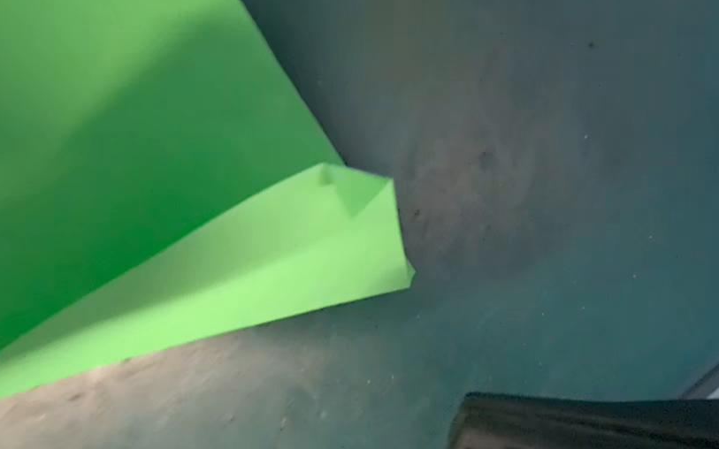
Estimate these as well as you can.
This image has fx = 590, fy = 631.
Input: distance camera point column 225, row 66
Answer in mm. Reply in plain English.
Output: Roughly 140 mm from the viewpoint.
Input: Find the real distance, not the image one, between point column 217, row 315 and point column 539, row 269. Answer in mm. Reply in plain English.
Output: I'd say 142 mm.
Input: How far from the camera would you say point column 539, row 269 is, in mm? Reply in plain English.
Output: Approximately 252 mm.
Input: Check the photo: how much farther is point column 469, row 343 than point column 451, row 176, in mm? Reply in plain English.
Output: 39 mm.
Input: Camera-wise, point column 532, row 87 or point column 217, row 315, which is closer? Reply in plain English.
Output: Point column 217, row 315 sits closer.
